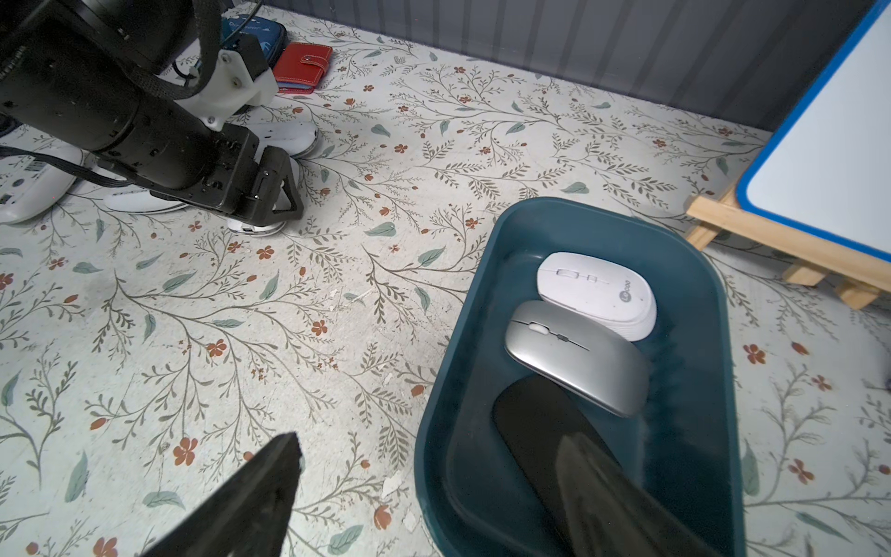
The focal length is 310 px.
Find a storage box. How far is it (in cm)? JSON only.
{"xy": [602, 230], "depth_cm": 26.4}
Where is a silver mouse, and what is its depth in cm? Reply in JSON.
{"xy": [578, 356], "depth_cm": 23.5}
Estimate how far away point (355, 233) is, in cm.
33.5
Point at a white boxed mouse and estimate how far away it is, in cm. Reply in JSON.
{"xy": [597, 293], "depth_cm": 25.7}
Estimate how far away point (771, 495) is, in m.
0.213
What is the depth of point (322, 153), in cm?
40.2
